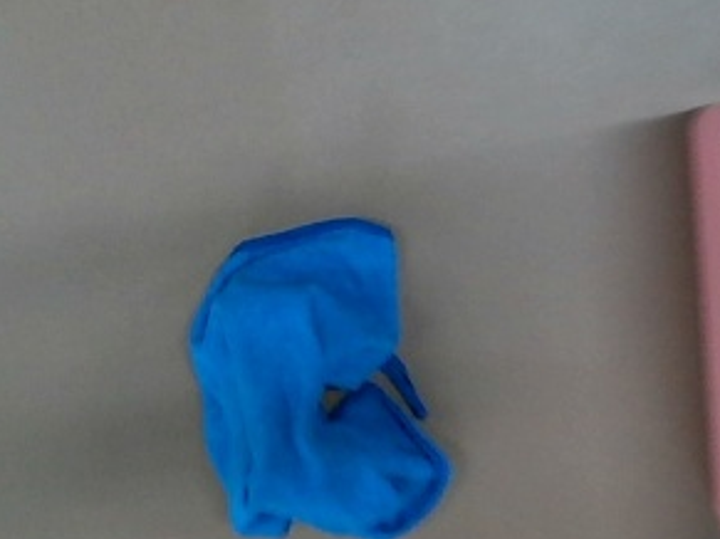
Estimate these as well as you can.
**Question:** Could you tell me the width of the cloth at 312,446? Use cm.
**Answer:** Approx. 10.3 cm.

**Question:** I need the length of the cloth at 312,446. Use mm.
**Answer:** Approx. 153 mm.

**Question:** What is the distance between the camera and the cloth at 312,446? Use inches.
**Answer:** Approx. 17.7 in.

